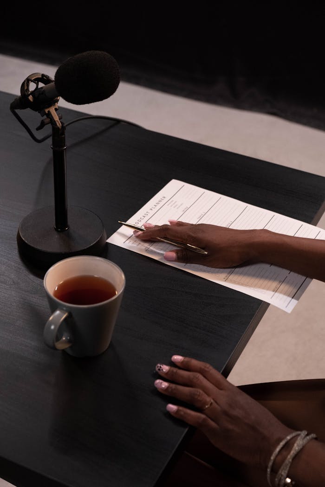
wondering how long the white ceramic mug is roughly 113 mm
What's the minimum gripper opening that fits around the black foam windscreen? roughly 57 mm
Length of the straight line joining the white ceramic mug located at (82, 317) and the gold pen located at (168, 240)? roughly 256 mm
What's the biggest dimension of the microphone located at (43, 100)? roughly 260 mm
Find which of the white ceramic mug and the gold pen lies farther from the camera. the gold pen
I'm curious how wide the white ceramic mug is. roughly 79 mm
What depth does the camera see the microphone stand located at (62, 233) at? roughly 1141 mm
